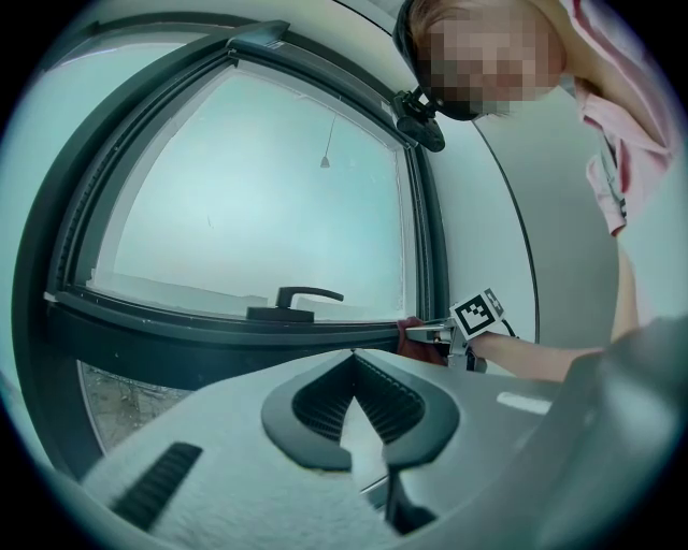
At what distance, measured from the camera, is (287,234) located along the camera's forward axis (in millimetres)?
328

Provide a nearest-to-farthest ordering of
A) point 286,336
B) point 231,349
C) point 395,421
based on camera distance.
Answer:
point 395,421 < point 231,349 < point 286,336

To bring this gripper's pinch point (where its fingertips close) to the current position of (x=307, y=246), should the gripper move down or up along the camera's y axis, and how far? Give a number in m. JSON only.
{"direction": "up", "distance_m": 0.114}

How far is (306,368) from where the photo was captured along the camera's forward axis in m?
0.080

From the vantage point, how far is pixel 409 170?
0.575m

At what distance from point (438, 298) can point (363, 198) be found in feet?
1.280

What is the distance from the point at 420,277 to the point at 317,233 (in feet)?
1.122

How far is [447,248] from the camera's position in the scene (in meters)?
0.508

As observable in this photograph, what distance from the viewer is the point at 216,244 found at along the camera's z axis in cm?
24.6

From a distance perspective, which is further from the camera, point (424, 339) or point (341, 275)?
point (341, 275)

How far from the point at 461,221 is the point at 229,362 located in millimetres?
703

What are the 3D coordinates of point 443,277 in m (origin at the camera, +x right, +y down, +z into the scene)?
(0.304, 0.013, 0.475)

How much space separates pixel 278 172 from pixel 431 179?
1.834 feet

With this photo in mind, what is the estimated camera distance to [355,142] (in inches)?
19.38

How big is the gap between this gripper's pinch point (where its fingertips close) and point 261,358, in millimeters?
185

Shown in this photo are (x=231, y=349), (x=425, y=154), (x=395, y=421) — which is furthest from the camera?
(x=425, y=154)

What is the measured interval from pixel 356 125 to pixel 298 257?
1.955 feet

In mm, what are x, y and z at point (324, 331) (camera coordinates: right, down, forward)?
(-43, 105, 282)

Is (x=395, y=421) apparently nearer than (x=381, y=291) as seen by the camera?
Yes

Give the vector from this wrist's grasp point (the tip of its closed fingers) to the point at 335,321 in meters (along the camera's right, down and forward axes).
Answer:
(-0.034, 0.051, 0.232)

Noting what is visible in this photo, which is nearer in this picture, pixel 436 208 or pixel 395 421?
pixel 395 421

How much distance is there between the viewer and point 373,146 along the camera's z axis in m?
0.550

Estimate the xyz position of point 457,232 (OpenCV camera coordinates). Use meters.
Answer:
(0.375, -0.141, 0.488)

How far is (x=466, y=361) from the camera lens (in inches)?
9.24

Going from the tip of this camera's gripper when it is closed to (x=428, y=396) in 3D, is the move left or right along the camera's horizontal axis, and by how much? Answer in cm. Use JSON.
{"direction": "right", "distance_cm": 2.5}

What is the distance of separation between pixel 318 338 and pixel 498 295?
0.507 meters

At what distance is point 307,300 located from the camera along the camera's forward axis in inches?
13.25
